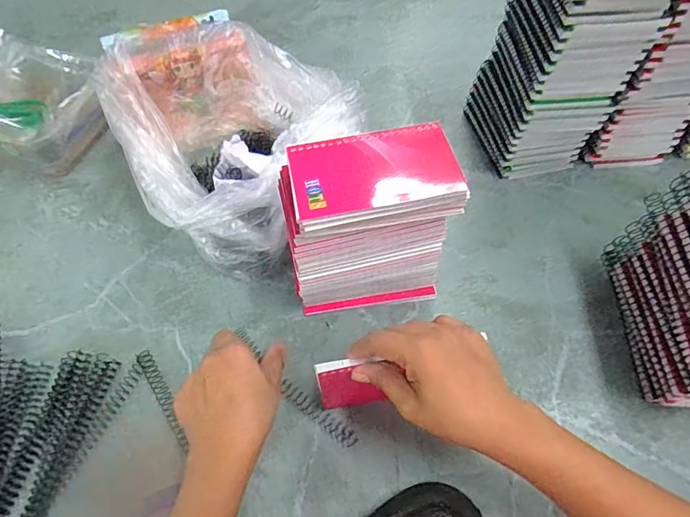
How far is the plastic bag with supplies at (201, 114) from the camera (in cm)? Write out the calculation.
Endpoints: (103, 37), (272, 264)
Physical span ≈ 31.1 cm
Span in the image = √((272 - 103)² + (264 - 37)²) = 283 px
Focal length ≈ 470 px
Depth = focal length · physical span / span in the image = 470 · 31.1 / 283 = 51.7 cm
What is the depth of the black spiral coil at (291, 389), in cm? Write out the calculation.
Endpoints: (235, 333), (356, 442)
Physical span ≈ 14.5 cm
Span in the image = √((356 - 235)² + (442 - 333)²) = 163 px
Depth = focal length · physical span / span in the image = 470 · 14.5 / 163 = 41.8 cm
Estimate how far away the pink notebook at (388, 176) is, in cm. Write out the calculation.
Endpoints: (292, 193), (459, 163)
Physical span ≈ 13.3 cm
Span in the image = √((459 - 292)² + (193 - 163)²) = 170 px
Depth = focal length · physical span / span in the image = 470 · 13.3 / 170 = 36.8 cm
